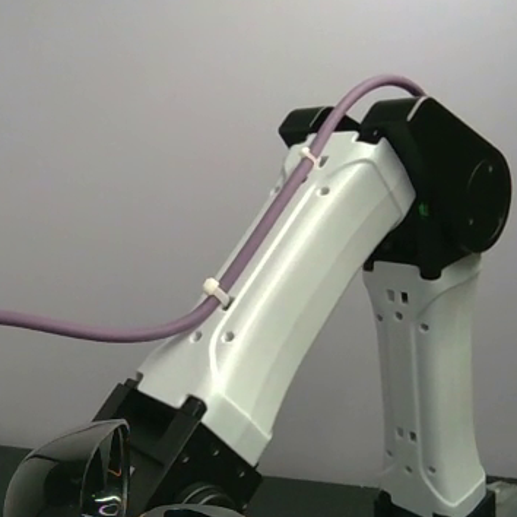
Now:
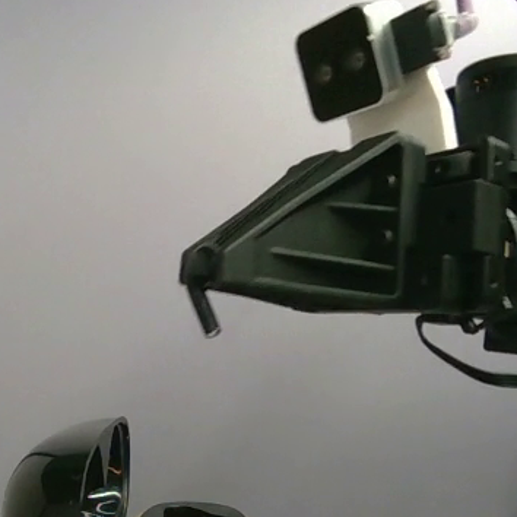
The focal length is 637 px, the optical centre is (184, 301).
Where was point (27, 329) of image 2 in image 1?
[11, 202]
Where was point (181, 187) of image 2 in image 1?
[152, 65]
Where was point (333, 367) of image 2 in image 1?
hidden
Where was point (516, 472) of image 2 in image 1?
hidden
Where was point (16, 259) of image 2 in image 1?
[0, 135]
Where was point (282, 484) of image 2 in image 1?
hidden
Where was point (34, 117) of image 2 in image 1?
out of view
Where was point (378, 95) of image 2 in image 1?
moved
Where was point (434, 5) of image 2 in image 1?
moved
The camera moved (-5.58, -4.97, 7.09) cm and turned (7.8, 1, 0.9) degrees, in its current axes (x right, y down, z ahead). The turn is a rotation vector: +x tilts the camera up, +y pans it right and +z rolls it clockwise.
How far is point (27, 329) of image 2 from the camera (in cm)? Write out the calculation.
In image 1: (11, 202)
Lens distortion: small
Without the rotation = (11, 202) rotated by (-7.8, -1, -0.9) degrees = (0, 292)
Disparity in y = 292 - 329 = -37 px
Pixels from centre = 292 - 301 = -9 px
Depth = (focal length * move down - pixels from centre * move ahead) / disparity = (637 * (-4.97) - (-9) * 7.09) / (-37) = (-3165.89 - (-63.81)) / (-37) = -3102.08 / (-37) = 83.8 cm
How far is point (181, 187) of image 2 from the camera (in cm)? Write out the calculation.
In image 1: (152, 65)
Lens distortion: small
Without the rotation = (152, 65) rotated by (-7.8, -1, -0.9) degrees = (139, 160)
Disparity in x = 139 - 181 = -42 px
Pixels from centre = 139 - 184 = -45 px
Depth = (focal length * move right - pixels from centre * move ahead) / disparity = (637 * (-5.58) - (-45) * 7.09) / (-42) = (-3554.46 - (-319.05)) / (-42) = -3235.41 / (-42) = 77.0 cm
